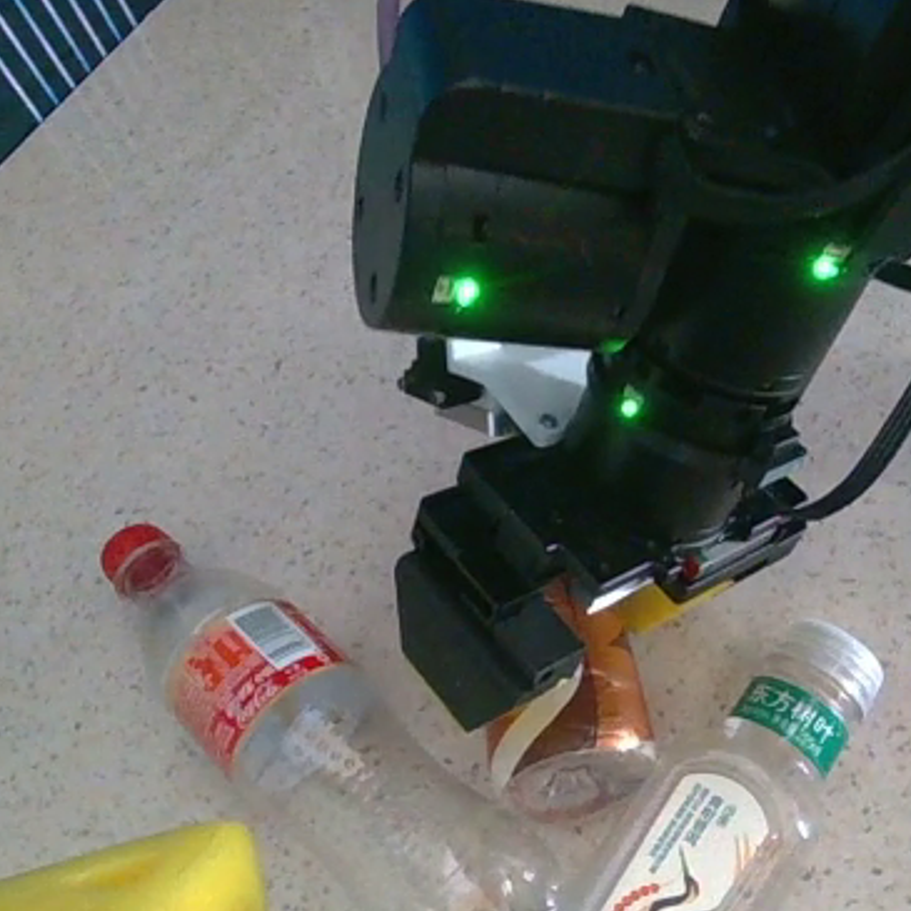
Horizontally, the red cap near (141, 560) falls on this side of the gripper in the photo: left
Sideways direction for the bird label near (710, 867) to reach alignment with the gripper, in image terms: left.
